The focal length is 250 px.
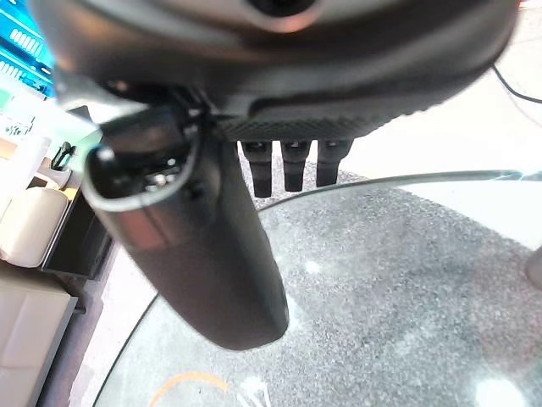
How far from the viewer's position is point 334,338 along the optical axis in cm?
45.7

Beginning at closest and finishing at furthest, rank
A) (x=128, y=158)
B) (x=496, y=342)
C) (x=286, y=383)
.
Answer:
(x=128, y=158) → (x=496, y=342) → (x=286, y=383)

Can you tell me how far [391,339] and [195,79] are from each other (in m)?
0.480

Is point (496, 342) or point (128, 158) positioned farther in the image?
point (496, 342)

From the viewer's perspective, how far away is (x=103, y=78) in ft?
0.143

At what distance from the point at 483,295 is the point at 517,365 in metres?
0.091

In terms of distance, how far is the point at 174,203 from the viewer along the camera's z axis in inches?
1.77

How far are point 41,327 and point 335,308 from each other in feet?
3.520

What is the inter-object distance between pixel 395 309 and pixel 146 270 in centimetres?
46.6

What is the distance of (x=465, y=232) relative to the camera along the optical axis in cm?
41.5

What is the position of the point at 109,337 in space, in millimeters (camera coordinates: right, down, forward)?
(-566, 443, 898)

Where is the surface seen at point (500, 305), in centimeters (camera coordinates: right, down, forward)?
(32.4, 13.1, 35.5)

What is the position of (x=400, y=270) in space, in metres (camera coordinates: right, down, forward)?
(0.228, 0.103, 0.445)

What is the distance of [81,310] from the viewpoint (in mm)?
1057

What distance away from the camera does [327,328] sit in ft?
1.545

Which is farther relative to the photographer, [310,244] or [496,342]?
[310,244]

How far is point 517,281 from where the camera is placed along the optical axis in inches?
14.00

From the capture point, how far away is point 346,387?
41.6cm

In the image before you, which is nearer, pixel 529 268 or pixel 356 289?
pixel 529 268

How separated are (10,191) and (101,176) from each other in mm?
1606

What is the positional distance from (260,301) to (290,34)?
59mm

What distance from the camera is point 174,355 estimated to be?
626 mm

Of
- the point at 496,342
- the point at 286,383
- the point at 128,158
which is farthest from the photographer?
the point at 286,383
